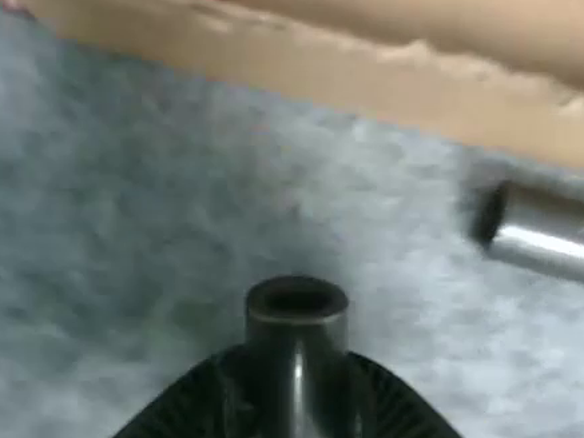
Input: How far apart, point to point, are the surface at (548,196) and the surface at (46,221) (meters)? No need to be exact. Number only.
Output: 0.11
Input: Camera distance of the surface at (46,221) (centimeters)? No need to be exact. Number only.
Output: 14
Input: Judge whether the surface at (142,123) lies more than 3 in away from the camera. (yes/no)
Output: yes
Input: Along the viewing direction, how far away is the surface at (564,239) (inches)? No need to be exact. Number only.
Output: 5
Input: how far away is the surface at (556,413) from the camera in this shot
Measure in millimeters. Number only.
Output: 135
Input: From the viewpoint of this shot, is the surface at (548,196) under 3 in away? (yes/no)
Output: no
